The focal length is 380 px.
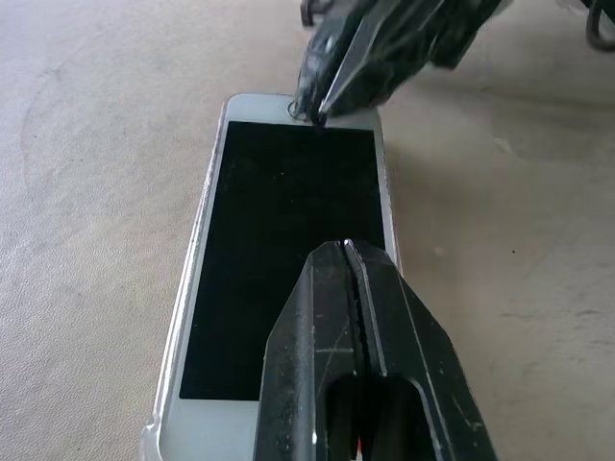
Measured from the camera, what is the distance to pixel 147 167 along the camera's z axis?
0.140 m

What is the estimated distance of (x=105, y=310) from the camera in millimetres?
108

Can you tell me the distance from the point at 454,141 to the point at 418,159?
0.021 m

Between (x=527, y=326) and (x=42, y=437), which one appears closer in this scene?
(x=42, y=437)

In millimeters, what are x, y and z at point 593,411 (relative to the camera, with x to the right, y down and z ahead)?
(75, 48, 99)

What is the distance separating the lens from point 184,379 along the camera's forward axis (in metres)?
0.089

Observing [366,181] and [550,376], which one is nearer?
[550,376]

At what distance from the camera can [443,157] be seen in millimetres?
150

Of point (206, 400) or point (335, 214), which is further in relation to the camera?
point (335, 214)

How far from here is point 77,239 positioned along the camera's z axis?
12.1 cm

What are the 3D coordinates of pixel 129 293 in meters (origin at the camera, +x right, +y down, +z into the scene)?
(-0.052, 0.018, 0.111)

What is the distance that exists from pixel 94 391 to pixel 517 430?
10.8 centimetres

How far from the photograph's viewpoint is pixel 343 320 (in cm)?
6.2

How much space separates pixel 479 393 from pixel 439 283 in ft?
0.105

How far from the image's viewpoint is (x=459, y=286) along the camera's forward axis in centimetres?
11.7

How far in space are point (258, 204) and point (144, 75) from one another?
0.337 feet

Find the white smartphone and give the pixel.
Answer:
[287, 259]

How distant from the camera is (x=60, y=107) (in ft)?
0.527
